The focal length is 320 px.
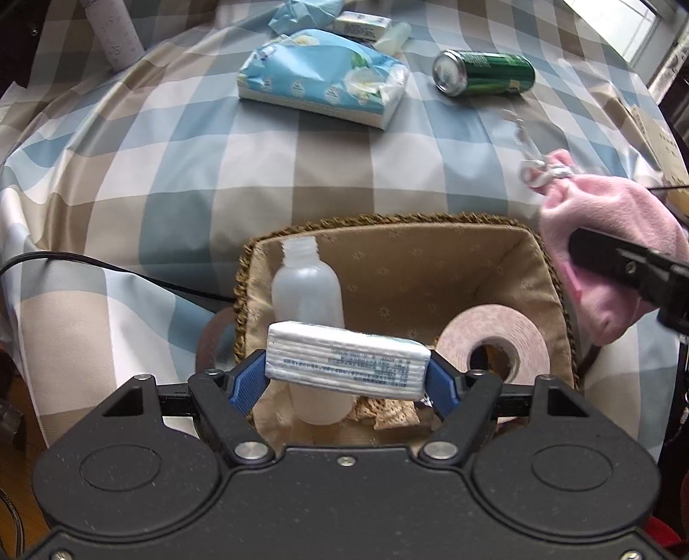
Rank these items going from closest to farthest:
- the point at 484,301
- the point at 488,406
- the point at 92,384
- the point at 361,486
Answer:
the point at 361,486, the point at 488,406, the point at 92,384, the point at 484,301

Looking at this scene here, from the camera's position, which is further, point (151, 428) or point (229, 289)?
point (229, 289)

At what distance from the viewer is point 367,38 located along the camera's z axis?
354mm

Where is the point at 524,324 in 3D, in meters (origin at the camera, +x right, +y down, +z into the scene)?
(0.136, 0.033, 0.218)

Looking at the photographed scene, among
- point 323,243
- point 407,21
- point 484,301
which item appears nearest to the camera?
point 323,243

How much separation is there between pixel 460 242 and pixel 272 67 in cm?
22.3

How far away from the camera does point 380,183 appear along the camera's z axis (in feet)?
0.80

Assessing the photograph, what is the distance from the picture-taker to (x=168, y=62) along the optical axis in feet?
1.02

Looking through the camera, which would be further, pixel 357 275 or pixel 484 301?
pixel 484 301

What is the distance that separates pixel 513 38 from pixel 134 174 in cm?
63.9

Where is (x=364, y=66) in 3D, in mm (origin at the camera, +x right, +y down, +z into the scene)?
(16, -185, 232)

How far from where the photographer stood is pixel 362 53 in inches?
8.98

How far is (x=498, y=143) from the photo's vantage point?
0.27 meters

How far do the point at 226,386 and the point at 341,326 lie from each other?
11.6cm

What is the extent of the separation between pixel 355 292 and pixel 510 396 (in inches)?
7.18

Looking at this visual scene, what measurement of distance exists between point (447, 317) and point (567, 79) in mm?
513

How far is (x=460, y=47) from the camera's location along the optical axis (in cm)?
37.8

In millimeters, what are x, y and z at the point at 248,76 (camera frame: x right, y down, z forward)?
(-91, -190, 245)

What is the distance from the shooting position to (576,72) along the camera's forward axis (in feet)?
1.31

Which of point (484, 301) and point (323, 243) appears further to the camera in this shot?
point (484, 301)

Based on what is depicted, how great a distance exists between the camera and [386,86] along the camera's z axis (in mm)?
233

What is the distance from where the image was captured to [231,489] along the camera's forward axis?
46 mm

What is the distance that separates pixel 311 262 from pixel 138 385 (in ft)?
0.44
